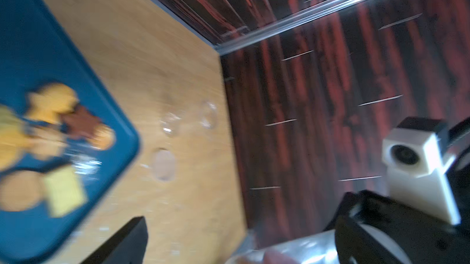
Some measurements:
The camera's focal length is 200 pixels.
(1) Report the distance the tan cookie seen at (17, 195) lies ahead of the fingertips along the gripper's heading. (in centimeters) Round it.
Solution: 10 cm.
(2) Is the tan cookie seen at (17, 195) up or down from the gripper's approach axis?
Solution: Down.
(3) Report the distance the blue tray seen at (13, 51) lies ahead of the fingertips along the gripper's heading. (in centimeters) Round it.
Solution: 20 cm.
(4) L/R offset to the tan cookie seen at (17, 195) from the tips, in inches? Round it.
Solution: Left: 10 in.
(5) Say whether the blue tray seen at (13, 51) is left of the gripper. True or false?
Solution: True.
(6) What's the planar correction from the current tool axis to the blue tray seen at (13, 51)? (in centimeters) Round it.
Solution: Left: 28 cm, up: 4 cm.
